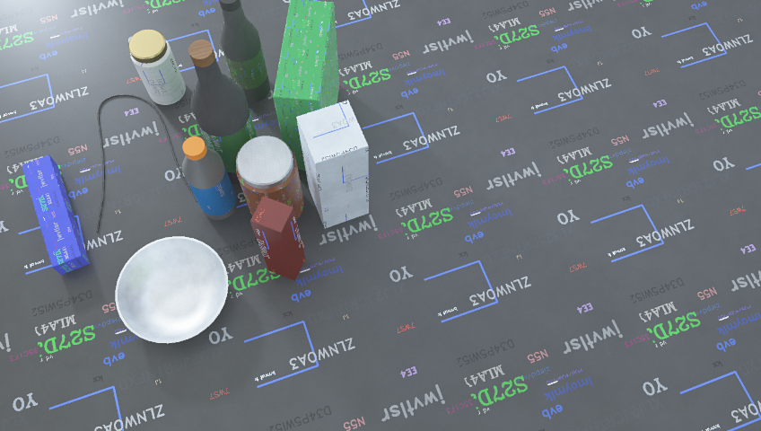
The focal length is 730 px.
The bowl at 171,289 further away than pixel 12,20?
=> No.
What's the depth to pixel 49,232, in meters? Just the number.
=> 1.097
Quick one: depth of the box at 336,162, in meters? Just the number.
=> 0.965
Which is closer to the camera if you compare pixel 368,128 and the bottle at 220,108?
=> bottle at 220,108
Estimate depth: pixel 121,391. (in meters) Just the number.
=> 1.036
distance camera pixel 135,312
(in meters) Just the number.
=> 1.066
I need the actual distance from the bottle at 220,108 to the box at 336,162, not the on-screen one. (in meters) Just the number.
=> 0.176
